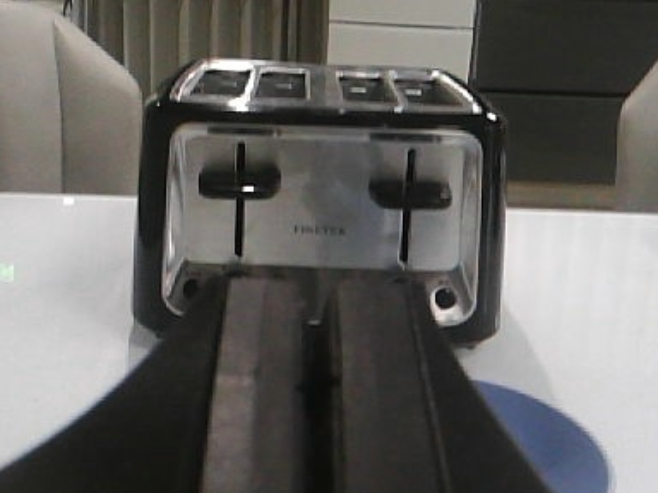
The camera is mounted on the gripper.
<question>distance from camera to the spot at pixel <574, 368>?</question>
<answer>61.6 centimetres</answer>
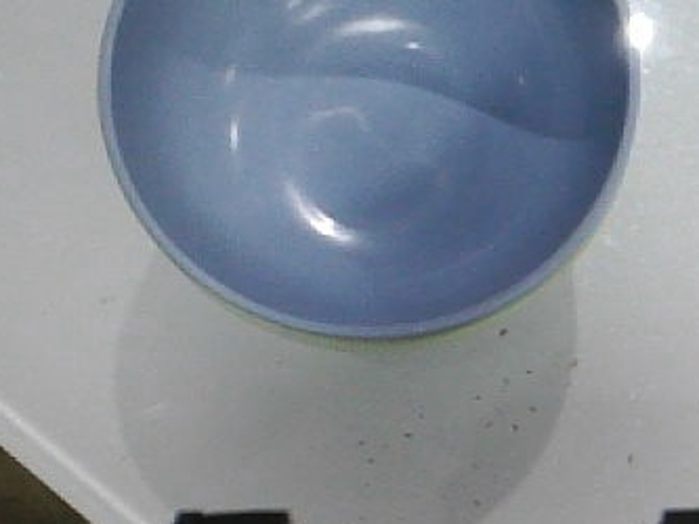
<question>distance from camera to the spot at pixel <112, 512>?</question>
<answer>31.5 centimetres</answer>
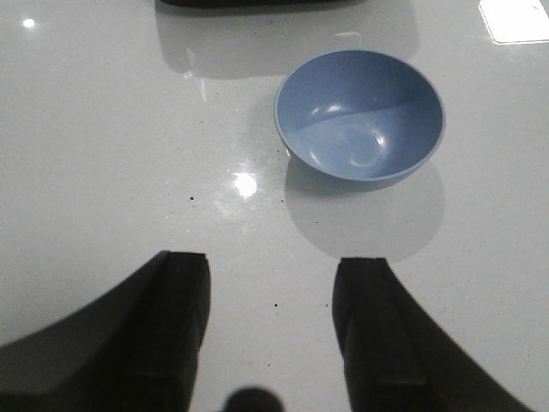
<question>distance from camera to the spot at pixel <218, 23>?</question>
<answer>47.9 centimetres</answer>
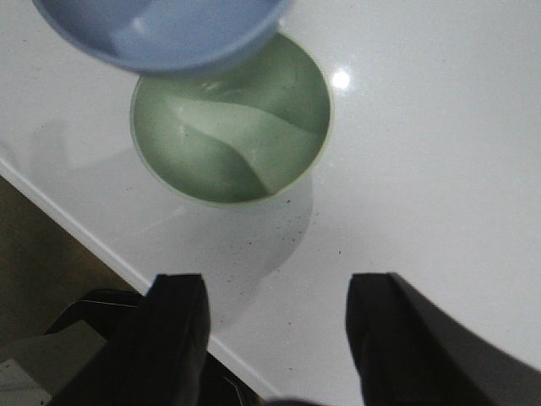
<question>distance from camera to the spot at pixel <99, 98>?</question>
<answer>35.3 centimetres</answer>
